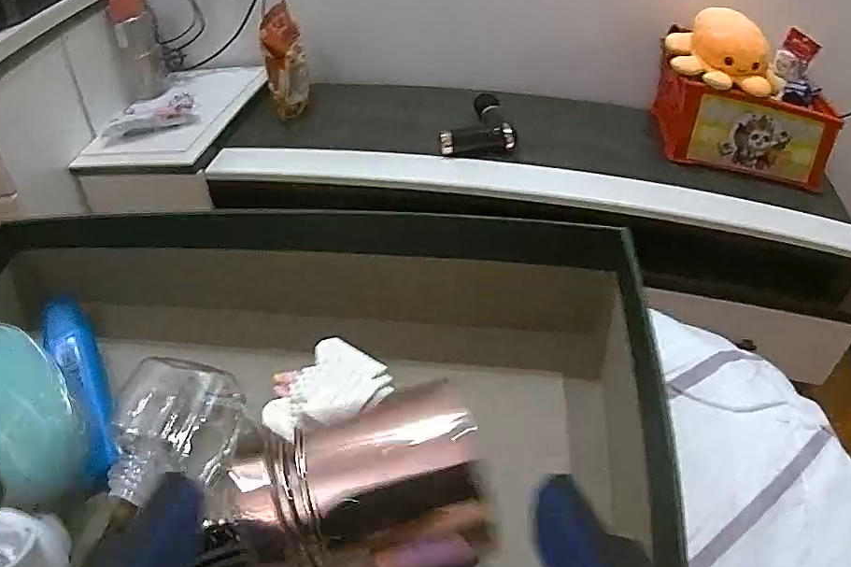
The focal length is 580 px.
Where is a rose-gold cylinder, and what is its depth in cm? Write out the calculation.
Pixel: (372, 499)
Edge pixels: (237, 515), (476, 474)
Size in the image = √((476 − 237)² + (515 − 474)²) = 242 px
True size ≈ 5.7 cm
Depth = focal length × true size / size in the image = 580 × 5.7 / 242 = 13.7 cm
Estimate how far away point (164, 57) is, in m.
1.149
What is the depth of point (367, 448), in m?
0.135
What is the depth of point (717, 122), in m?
0.776
